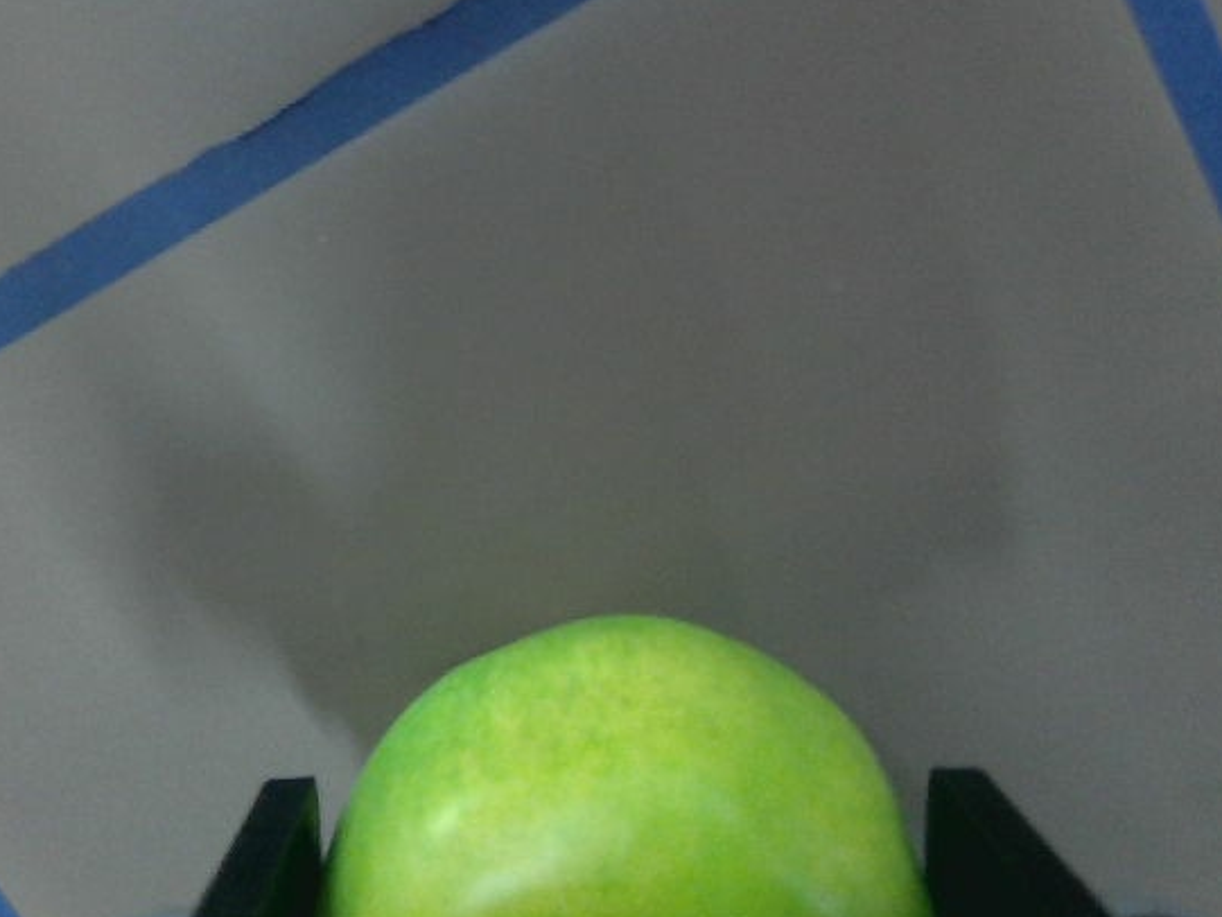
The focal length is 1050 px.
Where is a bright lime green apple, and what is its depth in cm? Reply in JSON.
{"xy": [624, 789], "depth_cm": 13.2}
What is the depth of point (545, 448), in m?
0.171
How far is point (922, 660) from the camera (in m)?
0.177
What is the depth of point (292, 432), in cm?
17.1
